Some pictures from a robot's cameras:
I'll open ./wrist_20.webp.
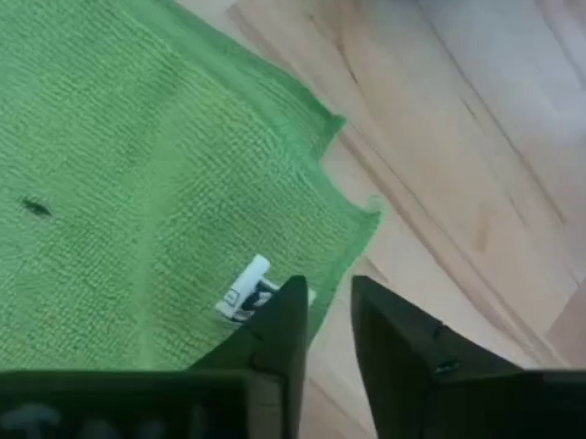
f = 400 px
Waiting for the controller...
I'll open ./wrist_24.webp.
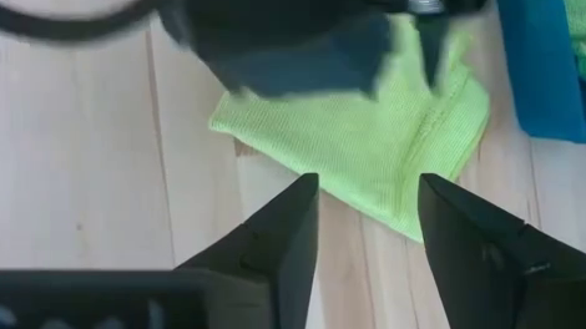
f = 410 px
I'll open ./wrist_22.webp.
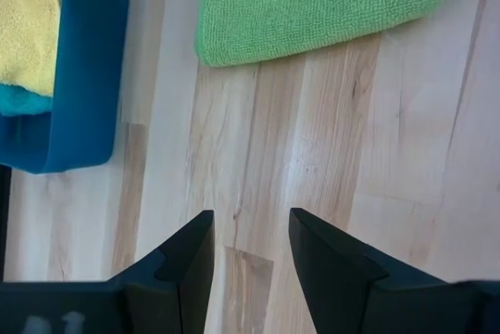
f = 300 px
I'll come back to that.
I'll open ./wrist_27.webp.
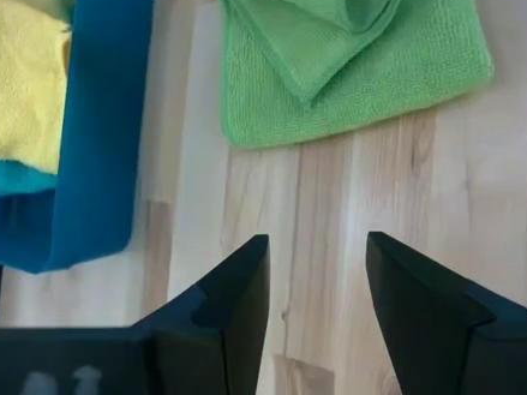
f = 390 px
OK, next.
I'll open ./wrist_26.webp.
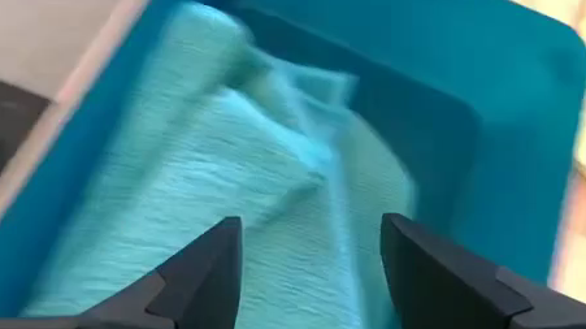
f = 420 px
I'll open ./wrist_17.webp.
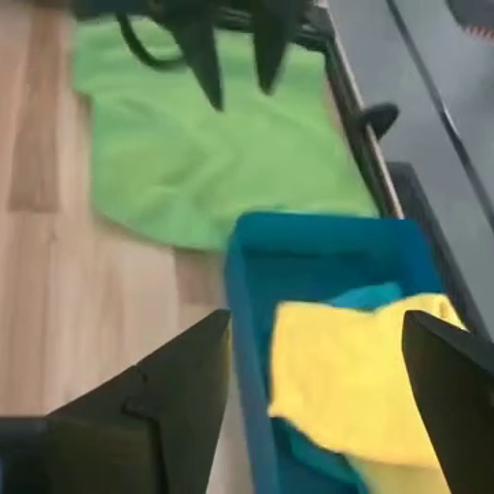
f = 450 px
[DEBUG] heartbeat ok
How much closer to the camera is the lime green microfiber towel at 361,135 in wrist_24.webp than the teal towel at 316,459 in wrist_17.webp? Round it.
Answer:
0.05 meters
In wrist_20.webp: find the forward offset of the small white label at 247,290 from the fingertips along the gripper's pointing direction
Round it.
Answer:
Approx. 0.04 meters
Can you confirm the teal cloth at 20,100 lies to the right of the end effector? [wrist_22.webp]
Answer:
Nope
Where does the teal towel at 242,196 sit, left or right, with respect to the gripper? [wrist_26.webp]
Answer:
Left
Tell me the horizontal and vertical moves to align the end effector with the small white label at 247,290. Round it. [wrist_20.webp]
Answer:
Left: 0.03 meters and down: 0.02 meters
